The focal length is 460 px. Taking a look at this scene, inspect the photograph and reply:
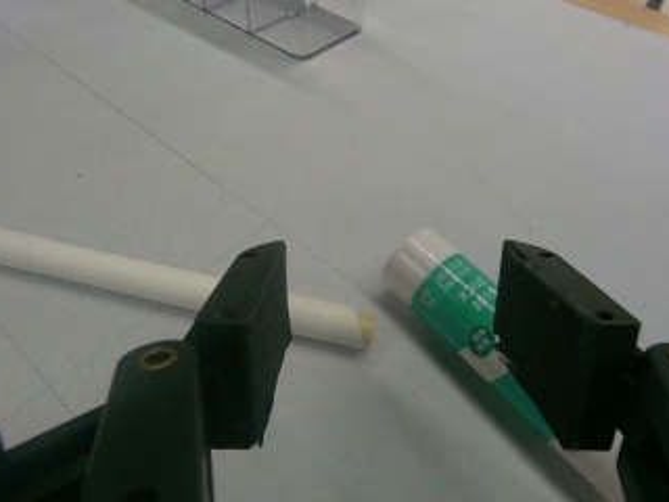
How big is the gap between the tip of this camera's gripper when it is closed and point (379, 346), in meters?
0.05

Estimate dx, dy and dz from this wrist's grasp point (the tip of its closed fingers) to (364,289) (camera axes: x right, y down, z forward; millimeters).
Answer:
(-2, 8, 56)

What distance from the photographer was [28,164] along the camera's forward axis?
0.20 metres

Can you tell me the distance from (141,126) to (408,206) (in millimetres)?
134

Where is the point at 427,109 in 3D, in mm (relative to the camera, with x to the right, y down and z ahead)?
(49, -74, 237)

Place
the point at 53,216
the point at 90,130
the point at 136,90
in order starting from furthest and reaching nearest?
the point at 136,90 → the point at 90,130 → the point at 53,216

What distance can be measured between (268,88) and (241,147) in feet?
0.16

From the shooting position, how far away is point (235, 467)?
129 mm

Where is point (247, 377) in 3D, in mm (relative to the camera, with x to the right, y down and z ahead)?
(-13, 19, 70)

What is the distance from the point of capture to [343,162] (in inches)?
8.26

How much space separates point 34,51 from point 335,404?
0.26 meters

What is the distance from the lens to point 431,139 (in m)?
0.22

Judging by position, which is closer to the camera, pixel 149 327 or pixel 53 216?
pixel 149 327

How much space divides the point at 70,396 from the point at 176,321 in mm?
37

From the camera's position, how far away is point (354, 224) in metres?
0.19

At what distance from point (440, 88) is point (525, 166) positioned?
7.0 cm

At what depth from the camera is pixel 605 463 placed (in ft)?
0.32

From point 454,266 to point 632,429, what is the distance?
3.21 inches

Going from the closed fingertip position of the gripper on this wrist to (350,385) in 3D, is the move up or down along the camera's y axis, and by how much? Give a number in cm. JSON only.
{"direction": "down", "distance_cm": 3.7}

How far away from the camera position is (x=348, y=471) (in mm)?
129

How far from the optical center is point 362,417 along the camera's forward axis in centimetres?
13.9

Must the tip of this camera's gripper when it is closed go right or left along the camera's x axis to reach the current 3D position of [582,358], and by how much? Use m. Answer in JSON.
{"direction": "right", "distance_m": 0.025}

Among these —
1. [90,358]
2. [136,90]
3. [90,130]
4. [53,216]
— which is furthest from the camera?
[136,90]

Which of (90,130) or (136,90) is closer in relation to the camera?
(90,130)

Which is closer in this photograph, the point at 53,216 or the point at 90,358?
the point at 90,358

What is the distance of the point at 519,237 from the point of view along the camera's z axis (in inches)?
7.29

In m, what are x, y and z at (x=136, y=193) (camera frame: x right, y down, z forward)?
(-0.082, -0.024, 0.193)
